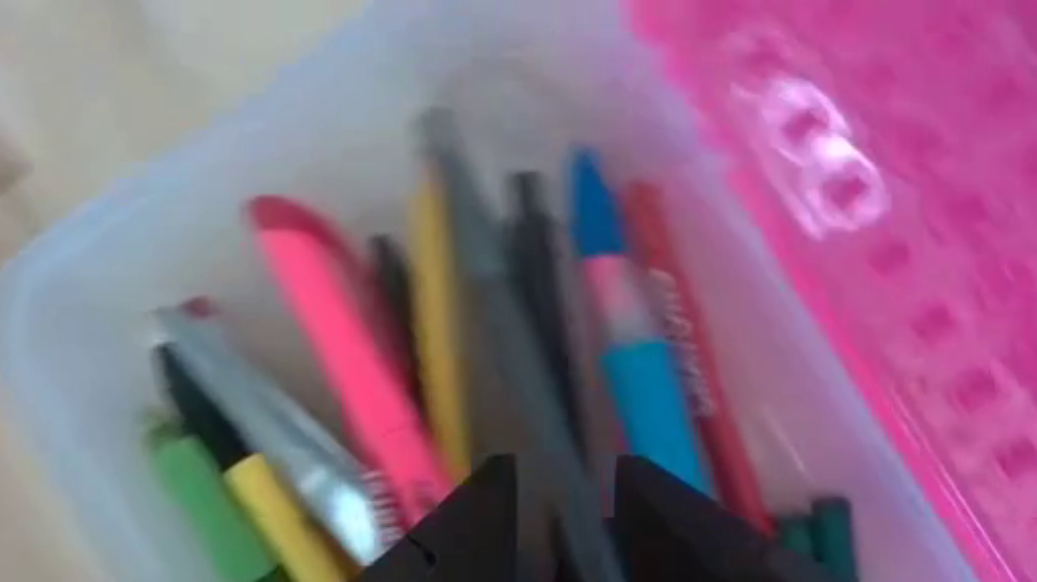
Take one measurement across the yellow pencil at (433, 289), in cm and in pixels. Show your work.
Real size ≈ 6.1 cm
Edge pixels: (424, 179), (450, 469)
Apparent size = √((450 − 424)² + (469 − 179)²) = 291 px
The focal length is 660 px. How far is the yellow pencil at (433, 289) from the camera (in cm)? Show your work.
Distance from the camera = focal length × real size ÷ apparent size = 660 × 6.1 ÷ 291 = 13.8 cm
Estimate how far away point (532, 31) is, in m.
0.151
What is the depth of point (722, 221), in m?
0.148
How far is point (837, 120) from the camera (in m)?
0.143
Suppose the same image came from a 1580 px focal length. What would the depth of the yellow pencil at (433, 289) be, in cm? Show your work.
Distance from the camera = focal length × real size ÷ apparent size = 1580 × 6.1 ÷ 291 = 33.1 cm
